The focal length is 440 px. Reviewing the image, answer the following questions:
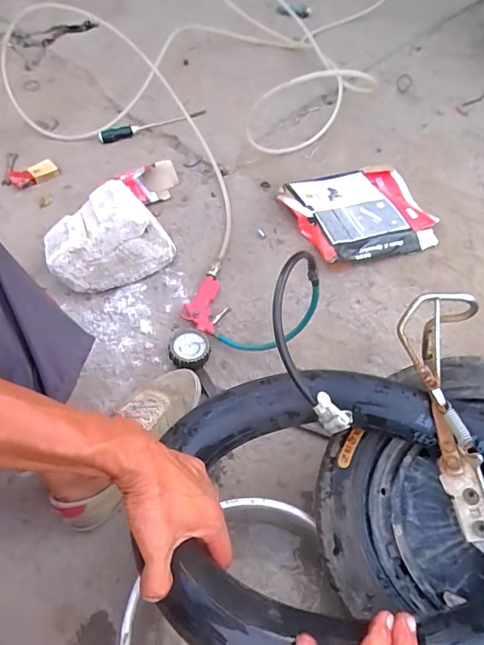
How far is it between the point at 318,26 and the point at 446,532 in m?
1.560

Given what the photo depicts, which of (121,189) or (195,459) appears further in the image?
(121,189)

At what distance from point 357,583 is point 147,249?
650 millimetres

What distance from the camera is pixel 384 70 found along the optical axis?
1241 millimetres

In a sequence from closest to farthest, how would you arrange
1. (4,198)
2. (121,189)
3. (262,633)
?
(262,633) < (121,189) < (4,198)

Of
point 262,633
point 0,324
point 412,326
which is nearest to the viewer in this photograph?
point 262,633

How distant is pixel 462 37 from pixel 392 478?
138.3cm

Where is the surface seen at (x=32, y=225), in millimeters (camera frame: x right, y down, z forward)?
(-463, -216, 988)

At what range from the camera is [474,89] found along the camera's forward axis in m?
1.177

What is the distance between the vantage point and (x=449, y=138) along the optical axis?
3.584 ft

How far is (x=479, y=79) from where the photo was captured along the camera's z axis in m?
1.193

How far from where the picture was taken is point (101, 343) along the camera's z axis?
822mm

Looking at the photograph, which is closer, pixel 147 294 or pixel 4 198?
pixel 147 294

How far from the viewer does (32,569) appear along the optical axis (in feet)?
2.048

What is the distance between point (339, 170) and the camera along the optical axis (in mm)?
1067

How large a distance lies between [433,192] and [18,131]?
3.584 feet

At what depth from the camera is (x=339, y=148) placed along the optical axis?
1.094 metres

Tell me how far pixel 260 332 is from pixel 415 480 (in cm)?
39.4

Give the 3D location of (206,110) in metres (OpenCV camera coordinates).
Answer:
(-0.094, -0.573, 1.177)

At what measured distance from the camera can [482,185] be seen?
0.993 m

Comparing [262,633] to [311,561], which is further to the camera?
[311,561]

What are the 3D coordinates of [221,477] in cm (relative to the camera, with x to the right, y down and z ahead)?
(-3.0, 23.5, 68.0)

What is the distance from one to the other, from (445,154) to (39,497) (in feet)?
3.652
